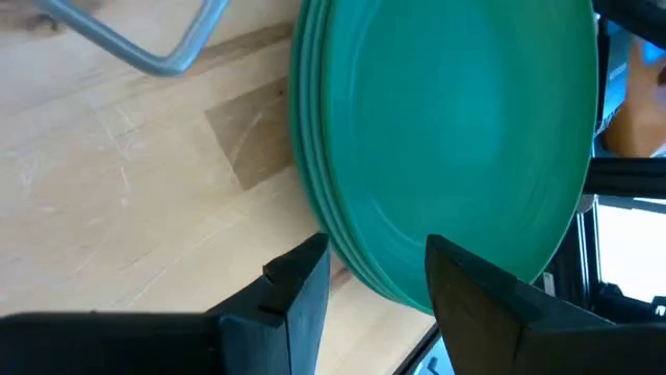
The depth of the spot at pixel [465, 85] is 9.4 in.
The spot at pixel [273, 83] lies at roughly 7.0 in from the camera.
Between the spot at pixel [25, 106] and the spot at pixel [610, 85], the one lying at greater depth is the spot at pixel [610, 85].
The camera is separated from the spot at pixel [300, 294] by 2.6 in.
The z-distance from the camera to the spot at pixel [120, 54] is 5.3 in.
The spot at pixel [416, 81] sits 8.5 in from the camera.
